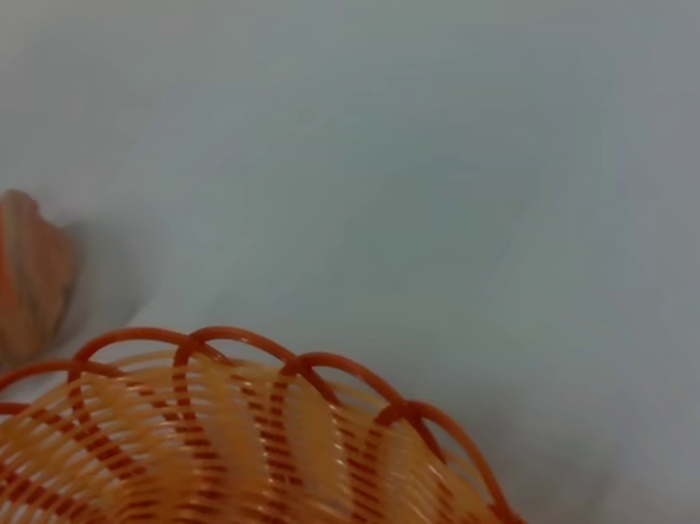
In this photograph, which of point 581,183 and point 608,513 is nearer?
point 608,513

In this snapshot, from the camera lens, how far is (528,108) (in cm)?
29.0

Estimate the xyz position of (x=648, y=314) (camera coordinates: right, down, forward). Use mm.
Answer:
(83, 15, 240)

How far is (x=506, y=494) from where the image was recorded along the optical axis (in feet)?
0.74

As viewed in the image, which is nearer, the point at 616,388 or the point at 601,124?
the point at 616,388

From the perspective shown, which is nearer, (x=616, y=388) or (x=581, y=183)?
(x=616, y=388)

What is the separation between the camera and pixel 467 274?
0.26 meters

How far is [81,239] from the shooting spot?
322mm

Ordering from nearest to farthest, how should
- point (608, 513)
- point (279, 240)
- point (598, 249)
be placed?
point (608, 513), point (598, 249), point (279, 240)

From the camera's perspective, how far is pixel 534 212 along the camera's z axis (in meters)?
0.27

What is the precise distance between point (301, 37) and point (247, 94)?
3.2cm

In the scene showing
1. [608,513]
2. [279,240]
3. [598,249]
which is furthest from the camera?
[279,240]

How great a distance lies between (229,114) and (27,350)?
0.11 m

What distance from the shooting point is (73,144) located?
1.154ft

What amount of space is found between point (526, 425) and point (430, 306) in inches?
1.90

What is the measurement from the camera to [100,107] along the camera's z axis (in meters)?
0.36

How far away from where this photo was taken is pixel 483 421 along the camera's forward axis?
0.783ft

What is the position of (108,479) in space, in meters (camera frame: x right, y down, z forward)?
(-0.067, 0.060, 0.240)

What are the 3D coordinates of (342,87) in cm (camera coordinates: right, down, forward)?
(-0.3, -6.5, 32.2)

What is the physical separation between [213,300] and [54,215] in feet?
0.28

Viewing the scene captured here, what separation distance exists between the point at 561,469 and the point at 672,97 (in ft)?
0.41

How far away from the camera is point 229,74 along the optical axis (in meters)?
0.34

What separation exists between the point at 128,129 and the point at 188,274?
0.267ft
